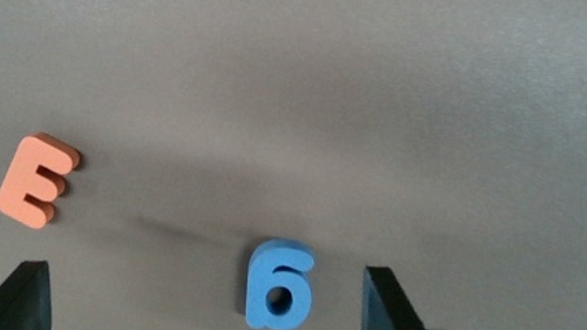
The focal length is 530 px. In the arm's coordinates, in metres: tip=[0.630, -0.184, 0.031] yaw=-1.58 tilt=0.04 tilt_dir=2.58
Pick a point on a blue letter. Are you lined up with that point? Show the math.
Blue letter: at (278, 289)
Spot straight below the gripper: (215, 244)
Gap right in the picture ≈ 0.023 m
Gap up in the picture ≈ -0.018 m
Picture right, in the arm's axes = (cos(yaw), sin(yaw)) = (cos(-1.58), sin(-1.58)) = (-0.009, -1.000)
Picture up, in the arm's axes = (-sin(yaw), cos(yaw)) = (1.000, -0.009)
Move = gap right * picture right + gap up * picture up = 0.023 * (-0.009, -1.000) + (-0.018) * (1.000, -0.009) = (-0.018, -0.023) m
New position = tip + move = (0.630, -0.184) + (-0.018, -0.023) = (0.612, -0.207) m
Length of the move = sqrt((-0.018)^2 + (-0.023)^2) = 0.029 m
Lined up (within 0.02 m)? 0.029 >= 0.02, so no
